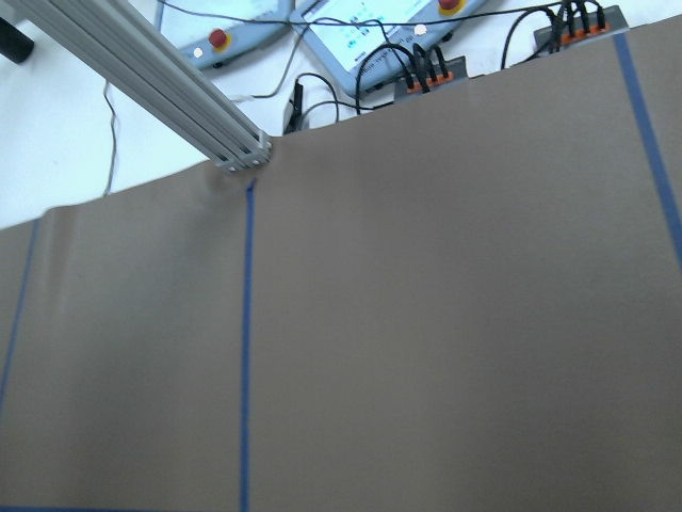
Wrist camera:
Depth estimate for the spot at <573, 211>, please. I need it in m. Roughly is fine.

Roughly 0.41 metres

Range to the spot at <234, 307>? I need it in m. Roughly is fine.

Roughly 0.53 metres

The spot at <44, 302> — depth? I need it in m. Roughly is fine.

Roughly 0.68 metres

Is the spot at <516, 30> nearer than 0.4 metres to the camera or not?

No

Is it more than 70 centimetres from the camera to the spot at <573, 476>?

No

